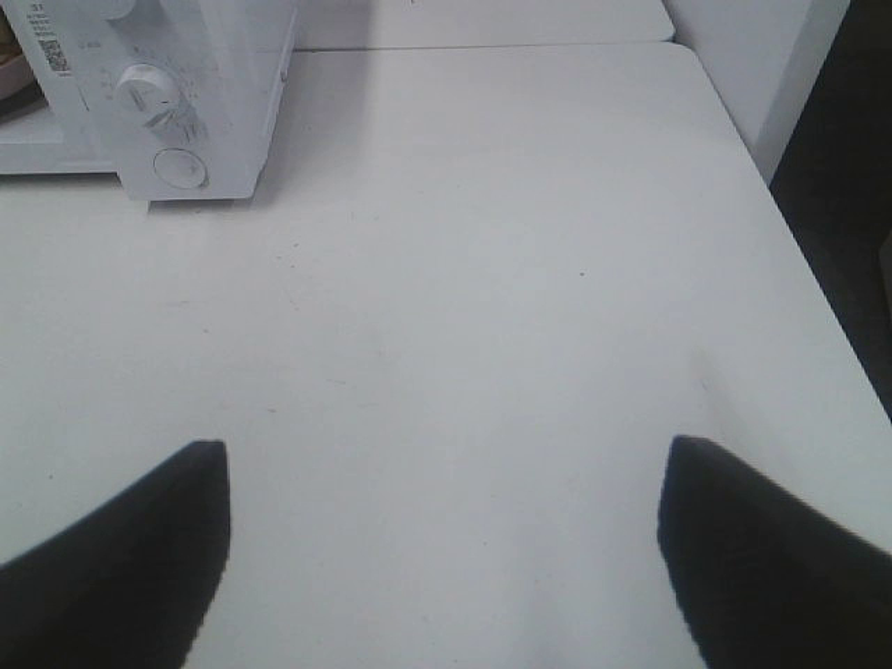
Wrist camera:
[INFO] hand-frame displacement to the microwave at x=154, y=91: Left by 174 mm, up by 42 mm, forward by 358 mm
